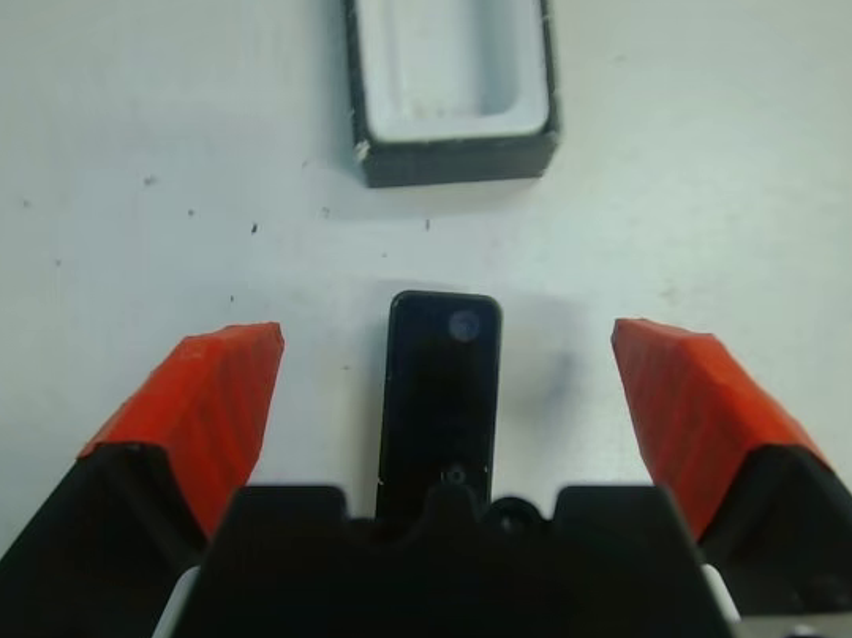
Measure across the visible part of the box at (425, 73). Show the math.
True size ≈ 4.7 cm
Edge pixels: (348, 78), (554, 65)
Size in the image = sqrt((554 - 348)^2 + (78 - 65)^2) = 206 px
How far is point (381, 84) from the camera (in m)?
0.108
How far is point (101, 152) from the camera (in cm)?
12.9
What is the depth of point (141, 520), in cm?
7.4
